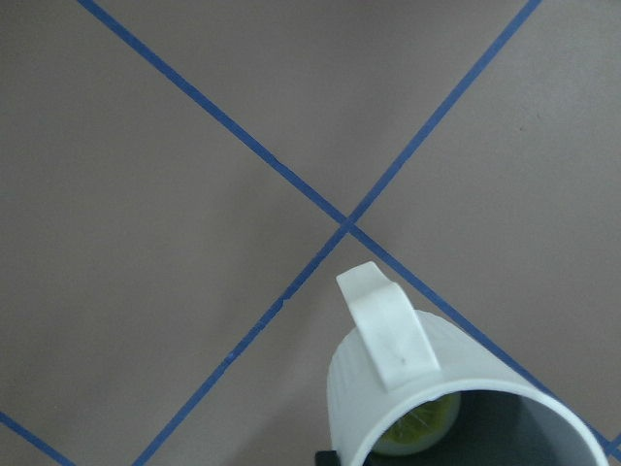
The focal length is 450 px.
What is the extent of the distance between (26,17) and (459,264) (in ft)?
1.606

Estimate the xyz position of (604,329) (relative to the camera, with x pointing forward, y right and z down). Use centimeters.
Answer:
(48.5, 31.6, 10.1)

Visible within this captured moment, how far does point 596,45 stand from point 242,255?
0.412 metres

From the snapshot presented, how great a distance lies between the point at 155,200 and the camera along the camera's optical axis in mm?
453

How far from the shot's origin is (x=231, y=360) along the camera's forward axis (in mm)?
478

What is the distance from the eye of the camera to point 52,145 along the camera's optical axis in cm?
44.3

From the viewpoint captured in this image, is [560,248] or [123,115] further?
[560,248]

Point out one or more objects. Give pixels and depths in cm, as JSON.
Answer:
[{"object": "handle", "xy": [388, 331], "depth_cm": 14.9}]

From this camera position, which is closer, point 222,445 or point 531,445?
point 531,445

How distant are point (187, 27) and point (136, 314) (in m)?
0.290

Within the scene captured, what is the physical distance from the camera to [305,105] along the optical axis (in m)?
0.445

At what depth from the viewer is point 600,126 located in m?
0.456

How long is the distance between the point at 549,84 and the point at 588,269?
0.643 feet

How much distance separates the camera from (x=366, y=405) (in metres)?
0.149

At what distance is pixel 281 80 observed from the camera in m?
0.441

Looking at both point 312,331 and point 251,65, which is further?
point 312,331

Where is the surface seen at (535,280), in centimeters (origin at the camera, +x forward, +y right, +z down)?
(47.6, 23.6, 4.7)

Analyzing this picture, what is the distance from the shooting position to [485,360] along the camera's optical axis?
6.34 inches
